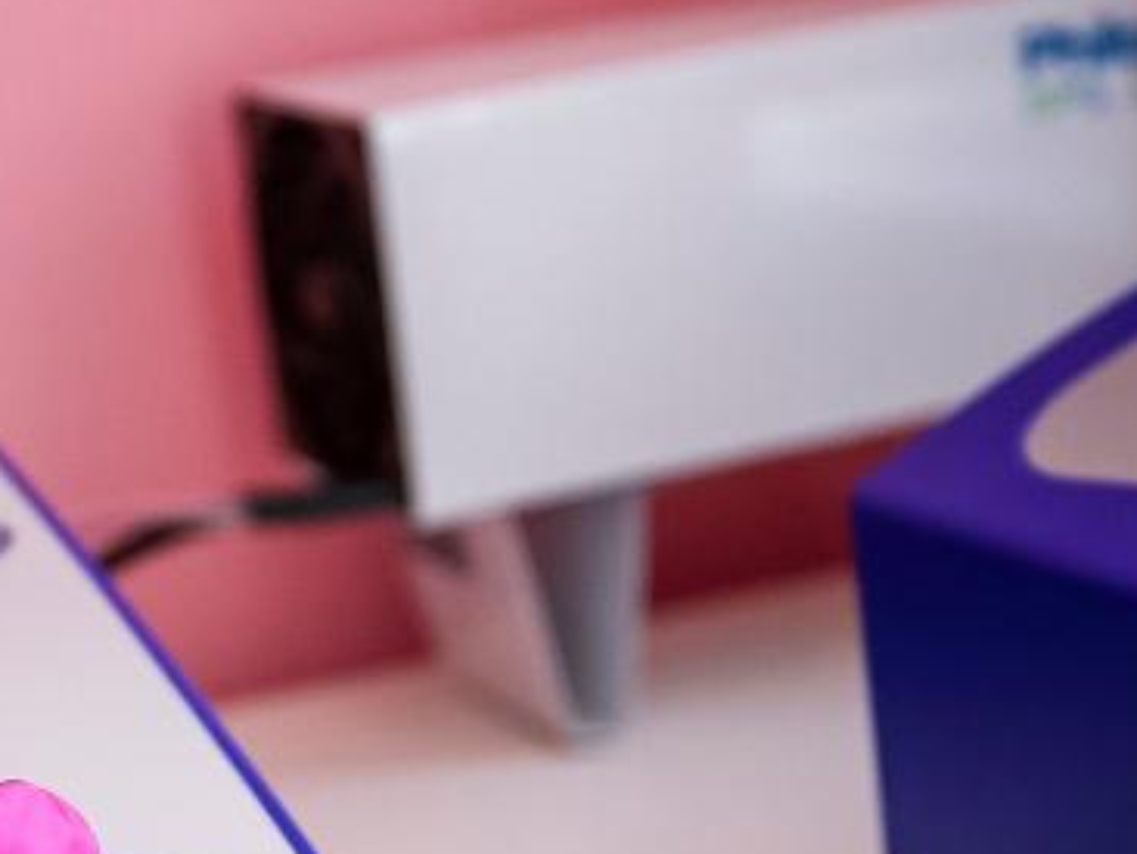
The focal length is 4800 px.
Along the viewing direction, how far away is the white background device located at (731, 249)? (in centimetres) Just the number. 104.5
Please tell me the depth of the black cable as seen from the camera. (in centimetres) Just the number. 107.2
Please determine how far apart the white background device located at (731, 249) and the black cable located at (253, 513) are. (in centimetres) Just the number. 12.1
